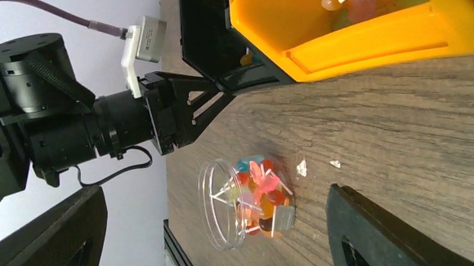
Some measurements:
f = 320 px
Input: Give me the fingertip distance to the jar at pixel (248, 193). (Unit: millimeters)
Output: 221 millimeters
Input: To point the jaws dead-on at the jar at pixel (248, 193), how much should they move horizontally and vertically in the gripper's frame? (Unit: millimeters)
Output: right: 32 millimeters / down: 147 millimeters
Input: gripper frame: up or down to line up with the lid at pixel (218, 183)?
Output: down
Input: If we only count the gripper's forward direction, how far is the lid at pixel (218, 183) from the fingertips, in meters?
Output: 0.176 meters
